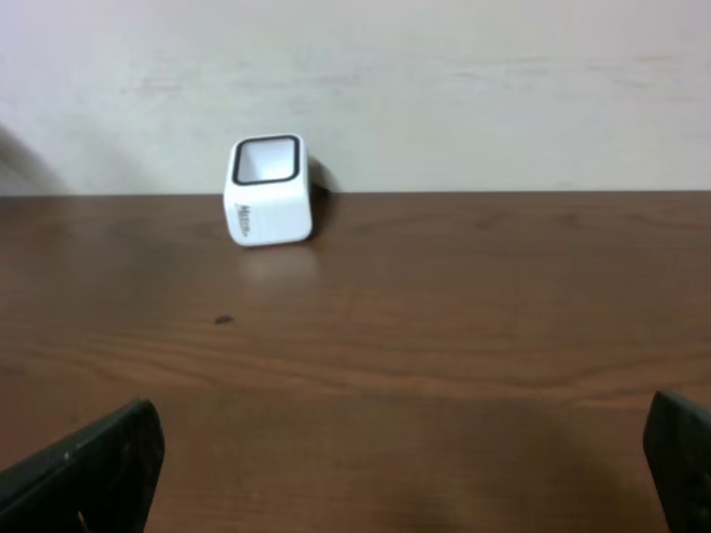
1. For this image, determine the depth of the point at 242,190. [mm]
503 millimetres
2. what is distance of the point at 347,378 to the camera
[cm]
34.2 centimetres
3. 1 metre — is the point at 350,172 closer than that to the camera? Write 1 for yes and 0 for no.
1
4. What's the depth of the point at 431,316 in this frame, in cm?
39.3 centimetres
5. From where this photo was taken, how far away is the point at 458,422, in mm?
297 millimetres
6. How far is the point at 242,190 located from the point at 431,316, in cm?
24.1 centimetres
